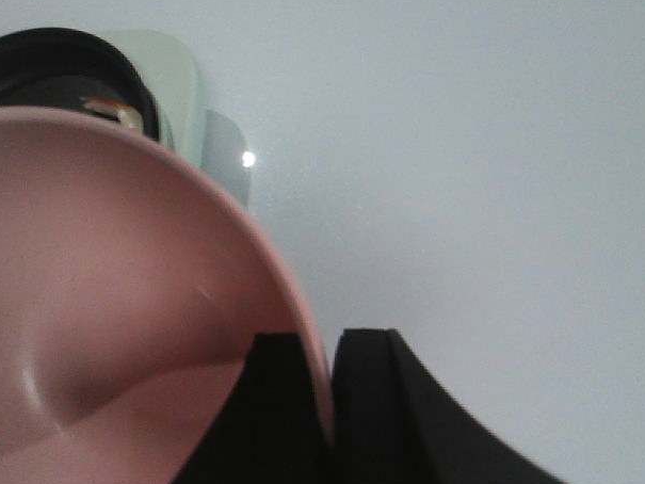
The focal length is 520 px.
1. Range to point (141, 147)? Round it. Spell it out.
Thirteen centimetres
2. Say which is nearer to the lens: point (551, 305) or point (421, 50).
Point (551, 305)
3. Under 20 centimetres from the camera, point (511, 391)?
No
